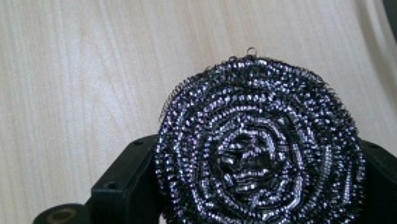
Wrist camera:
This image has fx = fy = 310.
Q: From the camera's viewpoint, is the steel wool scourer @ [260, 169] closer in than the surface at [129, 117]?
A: Yes.
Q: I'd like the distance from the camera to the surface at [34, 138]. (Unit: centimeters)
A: 17.4
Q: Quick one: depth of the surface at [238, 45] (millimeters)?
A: 170
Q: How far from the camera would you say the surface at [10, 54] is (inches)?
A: 7.3
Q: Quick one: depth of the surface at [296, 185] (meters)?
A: 0.060
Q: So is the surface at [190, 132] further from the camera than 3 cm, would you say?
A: Yes.
